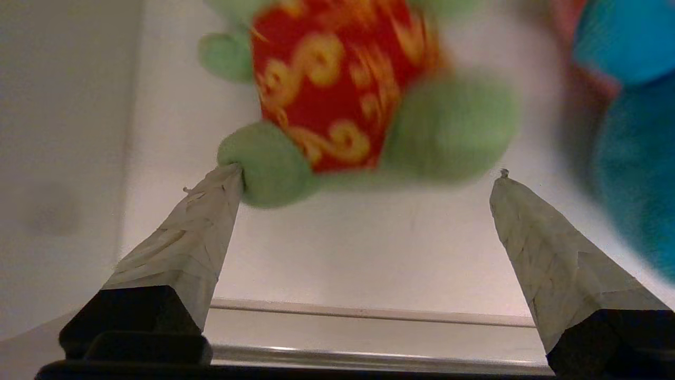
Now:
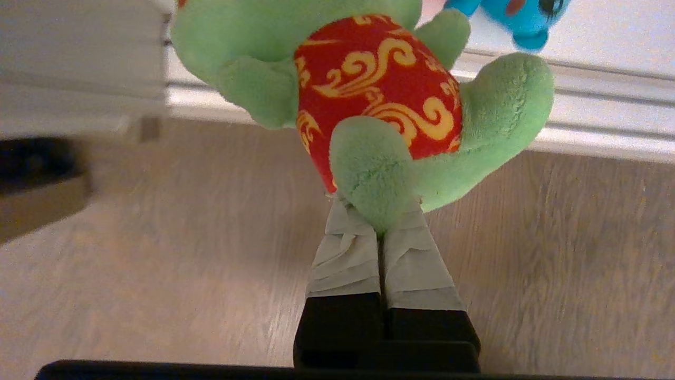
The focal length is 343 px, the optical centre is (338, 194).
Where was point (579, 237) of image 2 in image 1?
out of view
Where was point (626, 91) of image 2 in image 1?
out of view
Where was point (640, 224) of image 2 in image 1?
out of view
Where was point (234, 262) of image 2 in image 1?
out of view
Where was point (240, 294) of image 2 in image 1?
out of view
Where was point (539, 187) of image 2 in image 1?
out of view
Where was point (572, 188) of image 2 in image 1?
out of view
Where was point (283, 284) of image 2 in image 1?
out of view
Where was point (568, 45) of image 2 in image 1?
out of view
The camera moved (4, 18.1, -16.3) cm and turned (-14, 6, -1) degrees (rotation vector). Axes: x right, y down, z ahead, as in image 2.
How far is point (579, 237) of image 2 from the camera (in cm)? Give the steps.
Match in image 1: out of view, so can't triangulate
Estimated depth ≈ 54.0 cm
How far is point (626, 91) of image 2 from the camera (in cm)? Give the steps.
Match in image 1: out of view, so can't triangulate
Estimated depth ≈ 43.6 cm
